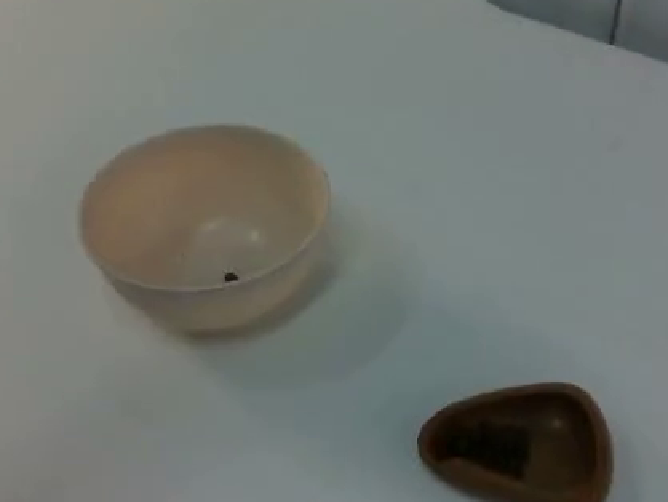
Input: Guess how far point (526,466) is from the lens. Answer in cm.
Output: 49.6 cm
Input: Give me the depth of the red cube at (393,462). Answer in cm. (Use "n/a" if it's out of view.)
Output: n/a
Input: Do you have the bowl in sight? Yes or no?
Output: Yes
